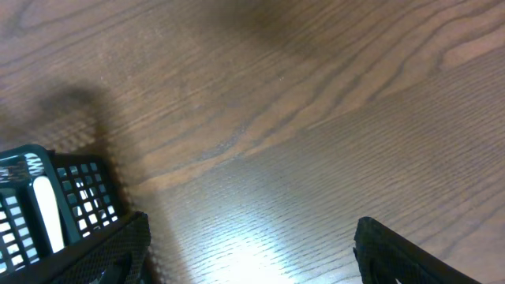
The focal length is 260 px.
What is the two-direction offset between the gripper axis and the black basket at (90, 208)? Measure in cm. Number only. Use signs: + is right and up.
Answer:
(-15.1, -8.6)
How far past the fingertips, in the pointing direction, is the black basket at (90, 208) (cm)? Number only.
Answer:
11.8
